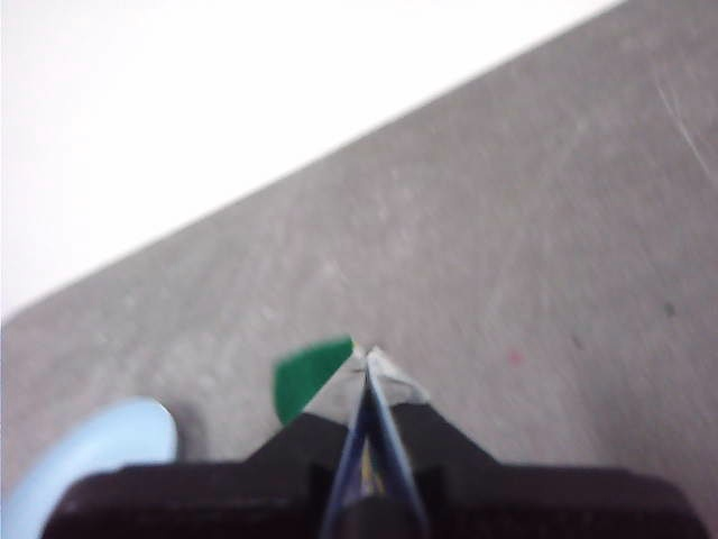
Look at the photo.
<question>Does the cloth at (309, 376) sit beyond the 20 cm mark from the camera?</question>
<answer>Yes</answer>
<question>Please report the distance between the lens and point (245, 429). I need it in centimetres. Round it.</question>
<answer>It's roughly 39 cm from the lens.</answer>
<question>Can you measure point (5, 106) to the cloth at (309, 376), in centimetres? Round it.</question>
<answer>It comes to 71 cm.</answer>
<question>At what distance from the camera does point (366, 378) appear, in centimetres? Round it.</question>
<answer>Approximately 11 cm.</answer>
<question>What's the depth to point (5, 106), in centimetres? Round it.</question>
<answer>Its depth is about 74 cm.</answer>
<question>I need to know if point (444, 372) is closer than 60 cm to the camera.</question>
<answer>Yes</answer>
